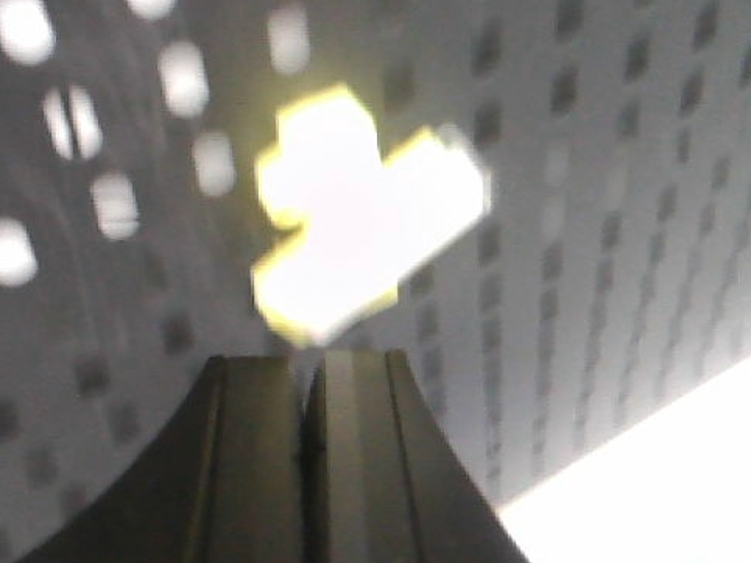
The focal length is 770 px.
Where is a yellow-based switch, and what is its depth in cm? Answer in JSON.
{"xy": [354, 208], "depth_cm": 14.9}
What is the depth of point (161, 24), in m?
0.11
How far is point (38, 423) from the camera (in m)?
0.14
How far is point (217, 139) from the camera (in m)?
0.13
